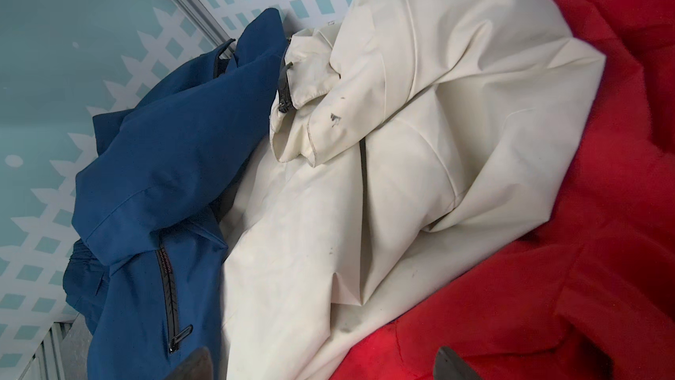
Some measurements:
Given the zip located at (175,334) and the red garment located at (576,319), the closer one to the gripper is the red garment.
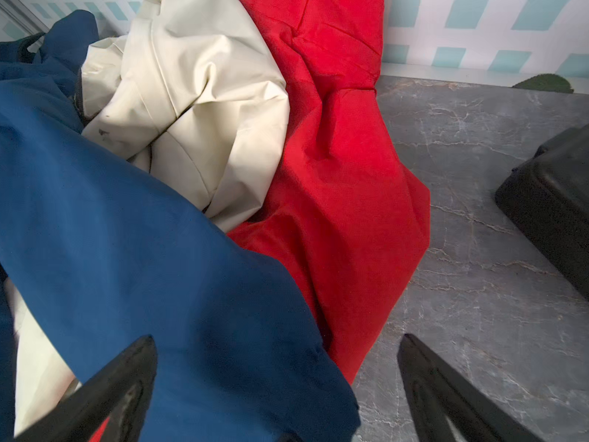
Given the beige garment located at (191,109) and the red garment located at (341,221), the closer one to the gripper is the red garment.
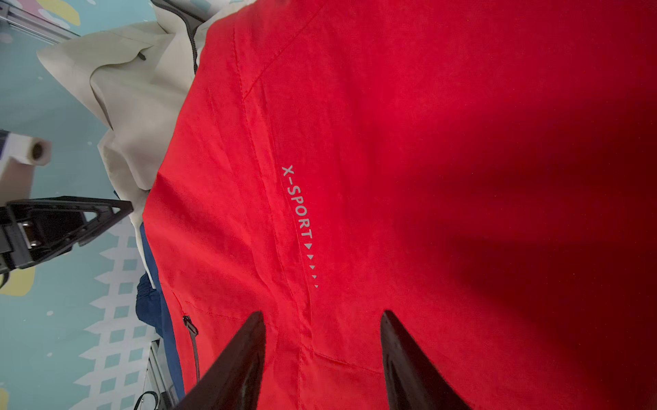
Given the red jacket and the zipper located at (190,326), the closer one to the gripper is the red jacket.
